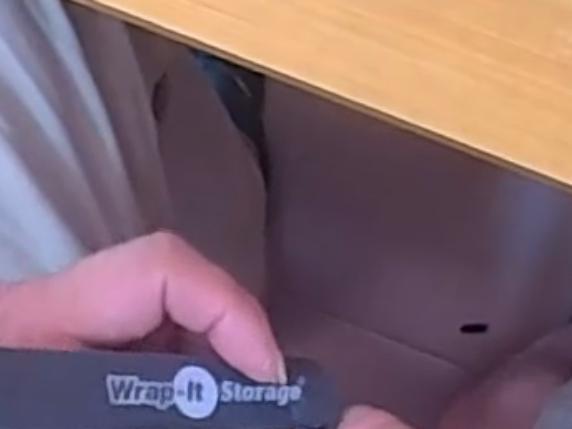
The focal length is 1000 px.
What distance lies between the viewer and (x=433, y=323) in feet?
2.67

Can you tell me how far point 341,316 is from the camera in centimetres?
84.0

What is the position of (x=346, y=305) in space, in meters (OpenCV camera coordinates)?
(0.052, 0.076, 0.839)

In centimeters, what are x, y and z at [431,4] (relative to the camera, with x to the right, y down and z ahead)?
(4.4, -6.3, 29.7)

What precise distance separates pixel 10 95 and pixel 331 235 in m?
0.52

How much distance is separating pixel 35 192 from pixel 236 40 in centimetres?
9.9

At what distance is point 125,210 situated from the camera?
15.28 inches

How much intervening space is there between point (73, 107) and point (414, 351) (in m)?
0.52

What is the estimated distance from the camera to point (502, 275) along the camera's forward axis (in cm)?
79.3

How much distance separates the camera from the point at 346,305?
33.02 inches

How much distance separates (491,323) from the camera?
794 mm

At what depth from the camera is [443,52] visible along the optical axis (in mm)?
295

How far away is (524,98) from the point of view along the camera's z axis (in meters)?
0.29

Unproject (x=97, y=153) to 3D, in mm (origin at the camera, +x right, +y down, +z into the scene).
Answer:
(-69, -22, 372)

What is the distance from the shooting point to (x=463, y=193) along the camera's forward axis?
0.81 metres
